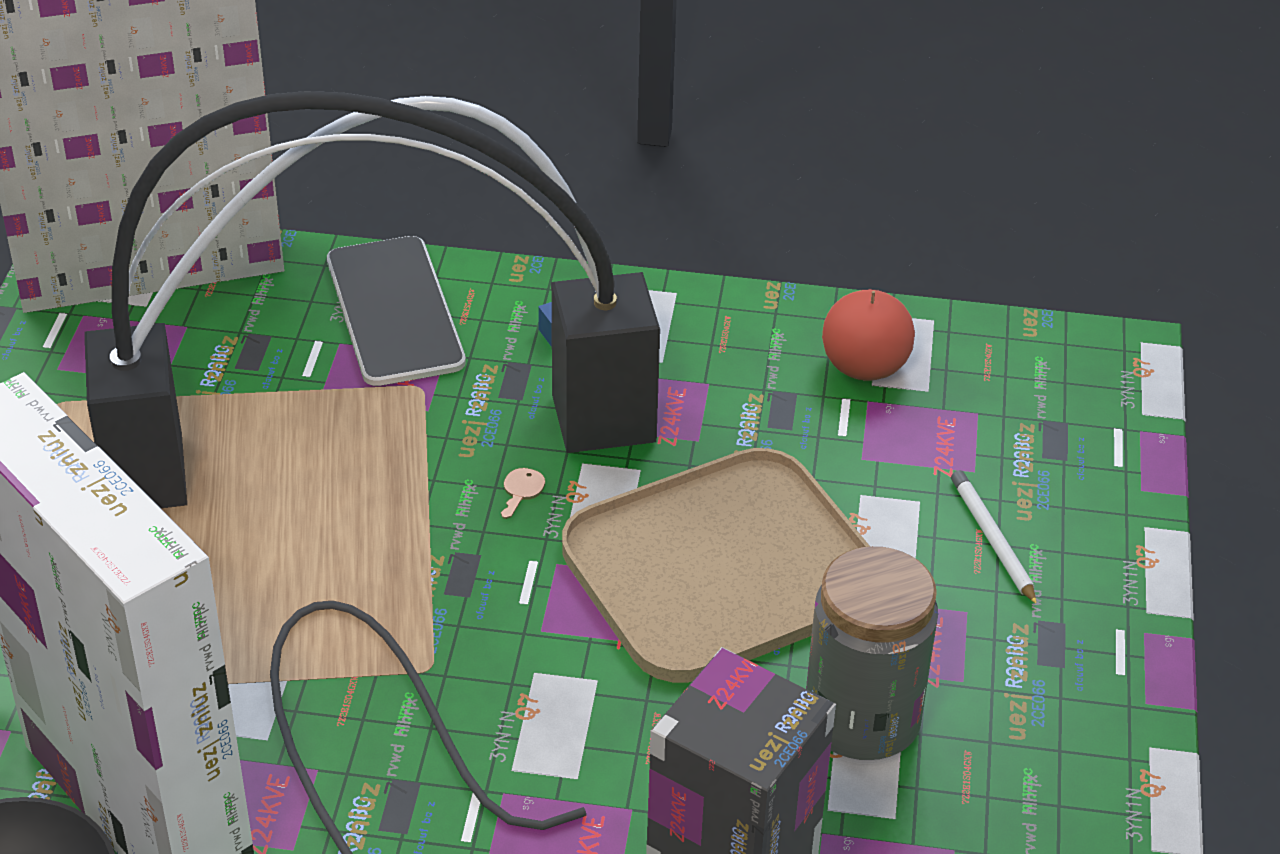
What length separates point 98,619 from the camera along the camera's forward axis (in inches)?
47.84

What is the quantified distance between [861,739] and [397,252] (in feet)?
1.931

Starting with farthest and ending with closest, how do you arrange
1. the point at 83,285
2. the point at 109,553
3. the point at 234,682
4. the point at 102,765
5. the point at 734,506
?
the point at 83,285, the point at 734,506, the point at 234,682, the point at 102,765, the point at 109,553

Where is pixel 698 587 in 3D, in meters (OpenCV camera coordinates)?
(0.039, 0.107, 1.569)

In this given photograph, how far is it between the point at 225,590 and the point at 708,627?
1.058 ft

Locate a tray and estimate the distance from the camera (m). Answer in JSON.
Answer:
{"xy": [709, 560], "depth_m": 1.588}

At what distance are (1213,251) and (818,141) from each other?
550mm

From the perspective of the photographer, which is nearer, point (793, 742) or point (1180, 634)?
point (793, 742)

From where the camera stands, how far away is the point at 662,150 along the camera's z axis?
10.441ft

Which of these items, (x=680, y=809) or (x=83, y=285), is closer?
(x=680, y=809)

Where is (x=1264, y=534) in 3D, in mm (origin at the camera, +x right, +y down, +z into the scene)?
(711, 122, 2671)

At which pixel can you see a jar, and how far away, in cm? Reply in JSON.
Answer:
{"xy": [873, 649], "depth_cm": 139.3}

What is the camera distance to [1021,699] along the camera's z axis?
4.945 ft

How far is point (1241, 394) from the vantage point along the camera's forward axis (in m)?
2.844

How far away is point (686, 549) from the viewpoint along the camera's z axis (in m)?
1.595

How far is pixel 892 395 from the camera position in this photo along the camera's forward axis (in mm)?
1717

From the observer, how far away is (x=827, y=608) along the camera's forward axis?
4.595 ft

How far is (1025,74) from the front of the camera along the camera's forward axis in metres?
3.331

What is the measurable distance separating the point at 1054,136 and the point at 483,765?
1.982 metres
